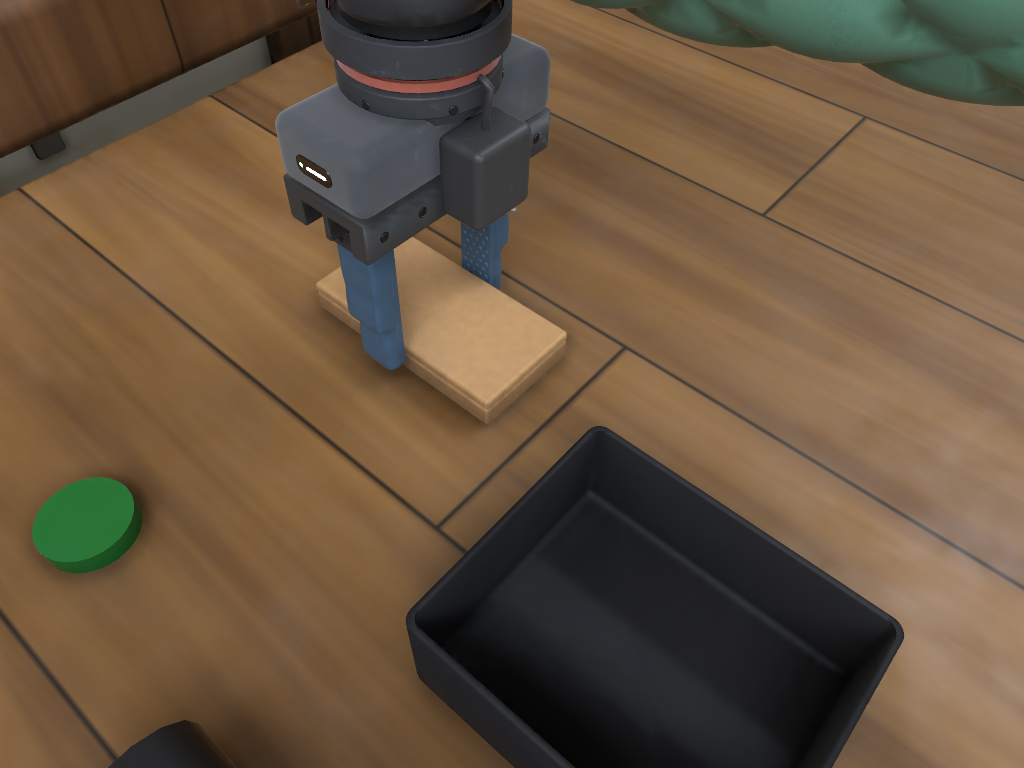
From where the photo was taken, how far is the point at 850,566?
1.093 ft

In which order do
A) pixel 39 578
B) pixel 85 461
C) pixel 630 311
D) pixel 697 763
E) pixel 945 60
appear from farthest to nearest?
pixel 630 311 > pixel 85 461 > pixel 39 578 > pixel 697 763 > pixel 945 60

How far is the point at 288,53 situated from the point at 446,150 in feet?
1.797

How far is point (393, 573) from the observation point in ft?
1.078

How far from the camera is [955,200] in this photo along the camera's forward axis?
0.489 meters

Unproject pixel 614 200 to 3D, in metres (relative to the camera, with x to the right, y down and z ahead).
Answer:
(0.062, -0.111, 0.485)

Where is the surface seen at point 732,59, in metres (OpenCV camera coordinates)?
(0.163, -0.241, 0.591)

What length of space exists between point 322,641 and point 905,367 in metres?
0.307

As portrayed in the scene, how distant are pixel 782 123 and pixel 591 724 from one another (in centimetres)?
42.0

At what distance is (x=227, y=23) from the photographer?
1.847ft

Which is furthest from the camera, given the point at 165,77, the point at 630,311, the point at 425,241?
the point at 165,77

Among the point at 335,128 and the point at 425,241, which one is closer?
the point at 335,128

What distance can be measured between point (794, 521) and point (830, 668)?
2.58 inches

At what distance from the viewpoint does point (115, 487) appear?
341mm

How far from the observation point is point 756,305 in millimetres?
429

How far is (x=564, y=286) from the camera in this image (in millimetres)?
437

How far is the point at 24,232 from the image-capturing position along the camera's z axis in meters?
0.459

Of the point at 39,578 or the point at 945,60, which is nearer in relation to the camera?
the point at 945,60

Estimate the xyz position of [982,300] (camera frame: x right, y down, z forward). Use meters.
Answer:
(0.256, -0.045, 0.434)

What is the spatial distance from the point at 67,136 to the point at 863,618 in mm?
690

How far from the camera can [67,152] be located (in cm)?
67.2

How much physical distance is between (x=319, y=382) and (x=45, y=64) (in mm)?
286

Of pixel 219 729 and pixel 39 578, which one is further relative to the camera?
pixel 39 578
